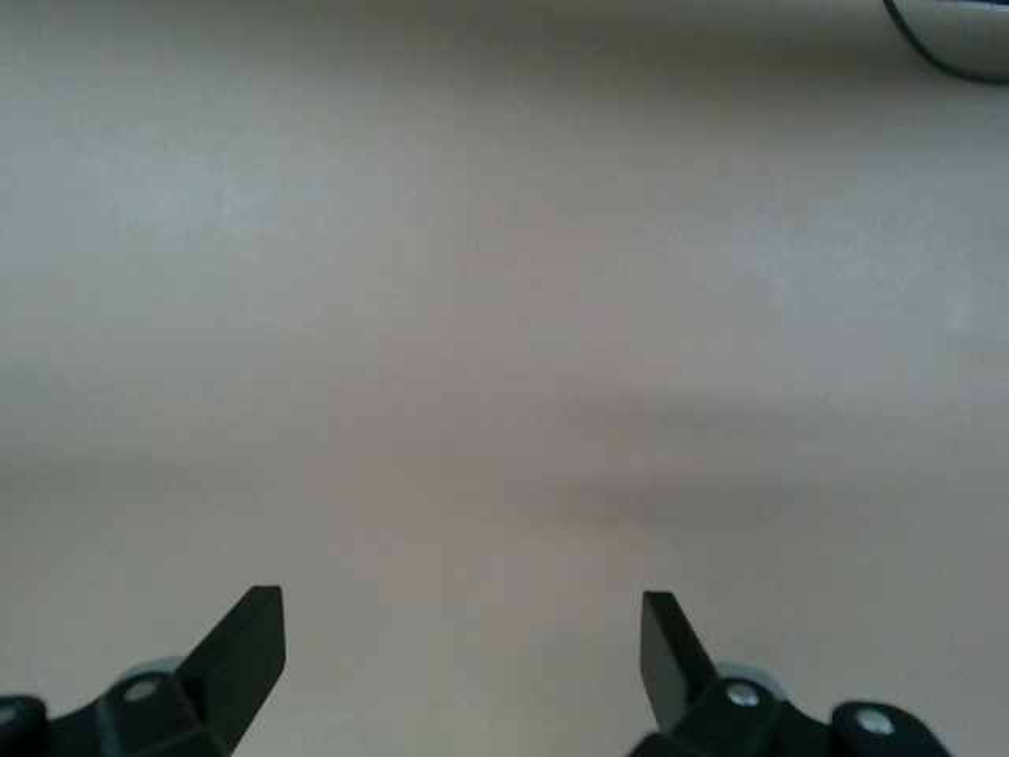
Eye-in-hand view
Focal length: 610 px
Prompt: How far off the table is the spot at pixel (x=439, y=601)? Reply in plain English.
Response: The spot at pixel (x=439, y=601) is 0.0 centimetres above the table.

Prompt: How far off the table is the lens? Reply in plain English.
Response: The camera is 55.6 centimetres above the table.

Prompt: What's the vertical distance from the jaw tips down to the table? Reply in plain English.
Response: The tool tip's height over the table is 40.3 centimetres.

